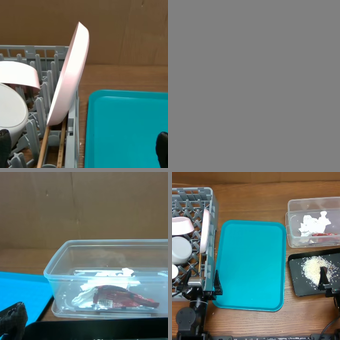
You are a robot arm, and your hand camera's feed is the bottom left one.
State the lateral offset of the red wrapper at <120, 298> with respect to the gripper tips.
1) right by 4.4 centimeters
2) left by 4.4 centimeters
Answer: 1
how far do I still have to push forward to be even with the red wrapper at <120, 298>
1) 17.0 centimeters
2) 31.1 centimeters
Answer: 1
